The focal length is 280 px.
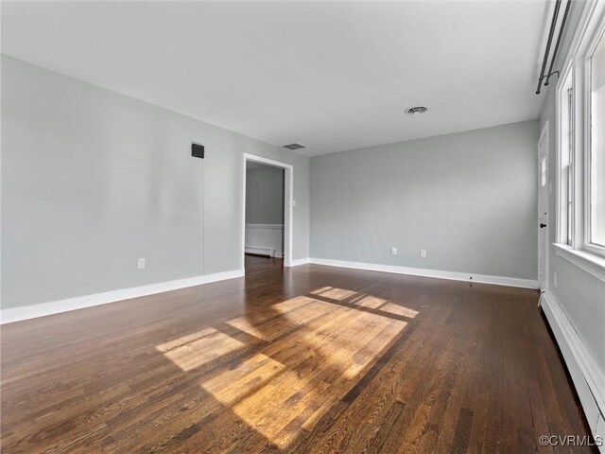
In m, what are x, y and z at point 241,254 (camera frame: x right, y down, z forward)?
(-1.05, 0.48, 4.83)

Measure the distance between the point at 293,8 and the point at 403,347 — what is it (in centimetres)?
256

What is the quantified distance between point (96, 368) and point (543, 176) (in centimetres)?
498

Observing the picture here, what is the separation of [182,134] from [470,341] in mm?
4114

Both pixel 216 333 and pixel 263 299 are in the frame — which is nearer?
pixel 216 333

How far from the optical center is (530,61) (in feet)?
8.34

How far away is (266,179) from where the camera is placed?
749 cm

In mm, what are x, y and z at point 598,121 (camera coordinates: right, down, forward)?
(1764, -627, 1663)

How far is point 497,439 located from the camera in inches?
47.8

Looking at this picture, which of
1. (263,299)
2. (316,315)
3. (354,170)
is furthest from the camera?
(354,170)

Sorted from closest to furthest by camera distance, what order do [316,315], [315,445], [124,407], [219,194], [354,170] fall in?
1. [315,445]
2. [124,407]
3. [316,315]
4. [219,194]
5. [354,170]

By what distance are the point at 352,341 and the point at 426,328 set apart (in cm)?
76

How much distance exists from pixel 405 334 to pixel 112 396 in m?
2.06

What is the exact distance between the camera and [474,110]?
3650mm

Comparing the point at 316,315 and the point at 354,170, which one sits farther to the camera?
the point at 354,170

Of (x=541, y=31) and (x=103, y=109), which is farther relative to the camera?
(x=103, y=109)

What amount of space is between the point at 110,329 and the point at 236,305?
1.17 meters

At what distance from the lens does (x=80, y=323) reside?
102 inches

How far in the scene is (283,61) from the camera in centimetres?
257

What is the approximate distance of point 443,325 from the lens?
2539mm

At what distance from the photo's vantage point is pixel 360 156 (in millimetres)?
5621

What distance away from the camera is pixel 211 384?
161cm

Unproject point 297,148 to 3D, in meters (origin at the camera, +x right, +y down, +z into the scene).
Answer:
(-0.11, -1.59, 5.71)
